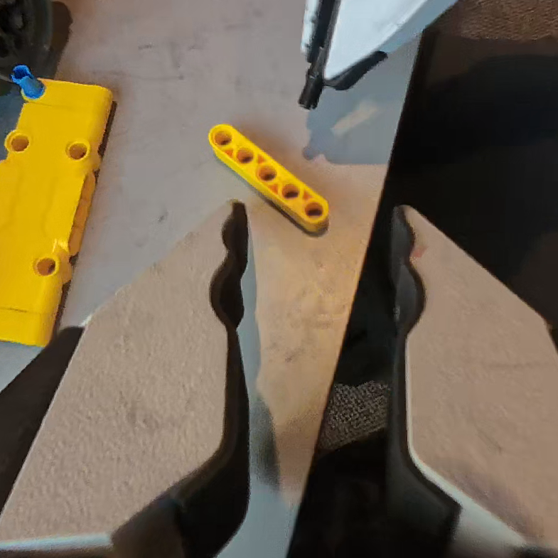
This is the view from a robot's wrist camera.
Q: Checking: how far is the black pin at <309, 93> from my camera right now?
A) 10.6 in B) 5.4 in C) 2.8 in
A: B
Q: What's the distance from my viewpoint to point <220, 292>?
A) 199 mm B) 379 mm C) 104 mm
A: C
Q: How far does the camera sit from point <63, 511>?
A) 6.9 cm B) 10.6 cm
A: A
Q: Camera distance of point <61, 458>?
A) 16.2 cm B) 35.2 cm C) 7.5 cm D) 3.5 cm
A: C
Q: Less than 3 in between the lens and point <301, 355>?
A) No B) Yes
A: A
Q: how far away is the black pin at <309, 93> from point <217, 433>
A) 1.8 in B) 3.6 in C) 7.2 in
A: B
